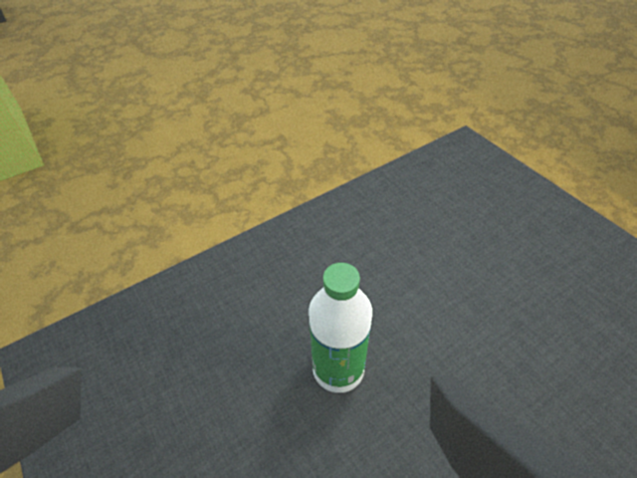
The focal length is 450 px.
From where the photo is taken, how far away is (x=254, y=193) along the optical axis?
168.7cm

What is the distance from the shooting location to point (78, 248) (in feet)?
5.016

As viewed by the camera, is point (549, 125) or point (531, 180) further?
point (549, 125)

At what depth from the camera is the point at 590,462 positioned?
1.427 ft

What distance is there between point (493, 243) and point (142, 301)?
0.472m

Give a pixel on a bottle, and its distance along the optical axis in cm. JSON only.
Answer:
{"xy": [339, 330], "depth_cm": 38.8}

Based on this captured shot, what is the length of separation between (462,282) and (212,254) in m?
0.335

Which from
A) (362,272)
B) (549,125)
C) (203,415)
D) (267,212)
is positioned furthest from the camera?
(549,125)

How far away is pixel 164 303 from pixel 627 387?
0.540m

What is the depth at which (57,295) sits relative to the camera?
4.611 ft

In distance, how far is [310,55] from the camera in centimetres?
236.7

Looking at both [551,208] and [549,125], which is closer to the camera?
[551,208]

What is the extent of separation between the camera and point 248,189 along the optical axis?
1.702m

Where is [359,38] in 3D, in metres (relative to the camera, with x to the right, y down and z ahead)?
(0.230, -1.115, 2.480)

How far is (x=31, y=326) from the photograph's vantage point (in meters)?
1.335

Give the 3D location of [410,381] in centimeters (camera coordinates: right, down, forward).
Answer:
(10.1, 15.7, 49.1)

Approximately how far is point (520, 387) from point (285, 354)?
0.261 metres

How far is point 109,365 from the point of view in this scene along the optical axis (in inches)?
20.08
